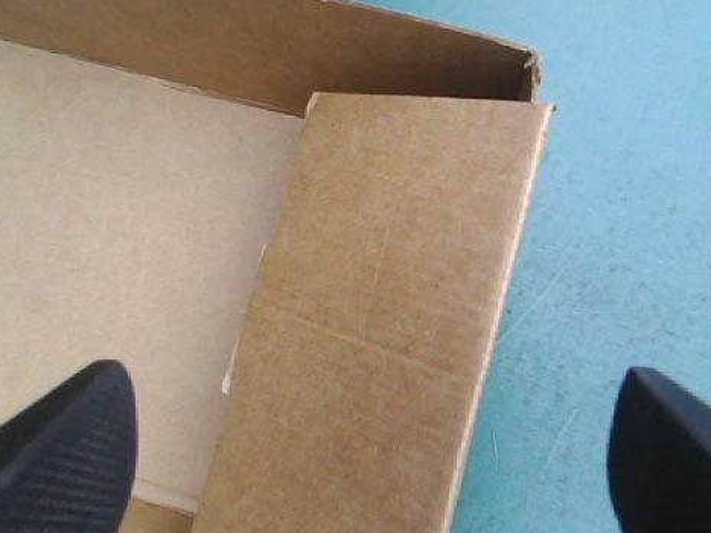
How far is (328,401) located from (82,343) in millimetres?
155

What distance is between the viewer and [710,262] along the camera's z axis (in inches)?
12.54

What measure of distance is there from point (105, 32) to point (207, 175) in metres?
0.073

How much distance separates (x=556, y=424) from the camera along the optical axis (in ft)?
1.042

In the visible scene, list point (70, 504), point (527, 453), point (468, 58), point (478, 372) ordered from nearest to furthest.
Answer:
point (70, 504), point (478, 372), point (468, 58), point (527, 453)

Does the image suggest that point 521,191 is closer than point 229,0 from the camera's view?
Yes

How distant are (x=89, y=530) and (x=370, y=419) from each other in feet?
0.379

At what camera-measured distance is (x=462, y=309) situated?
0.204m

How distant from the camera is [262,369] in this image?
0.248 meters

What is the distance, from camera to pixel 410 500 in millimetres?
201

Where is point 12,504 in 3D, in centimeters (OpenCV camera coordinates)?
(-3.8, 2.6, 8.6)

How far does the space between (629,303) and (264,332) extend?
0.530 ft

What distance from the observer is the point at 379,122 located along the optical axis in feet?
0.785

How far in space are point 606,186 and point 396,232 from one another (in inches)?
5.55

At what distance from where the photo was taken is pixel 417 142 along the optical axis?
227 mm

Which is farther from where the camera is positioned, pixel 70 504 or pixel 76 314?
pixel 76 314

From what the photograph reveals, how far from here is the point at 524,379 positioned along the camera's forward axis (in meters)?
0.320

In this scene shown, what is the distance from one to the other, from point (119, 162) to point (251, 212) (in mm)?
66

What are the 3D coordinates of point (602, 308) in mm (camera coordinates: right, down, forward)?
(105, 18, 320)

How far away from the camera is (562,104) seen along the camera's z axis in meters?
0.329

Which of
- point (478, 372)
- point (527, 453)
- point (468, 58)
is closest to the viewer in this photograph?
point (478, 372)

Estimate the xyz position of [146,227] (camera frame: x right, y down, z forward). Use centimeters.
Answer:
(-9.3, -1.8, 33.8)

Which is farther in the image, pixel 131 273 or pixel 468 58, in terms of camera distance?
pixel 131 273
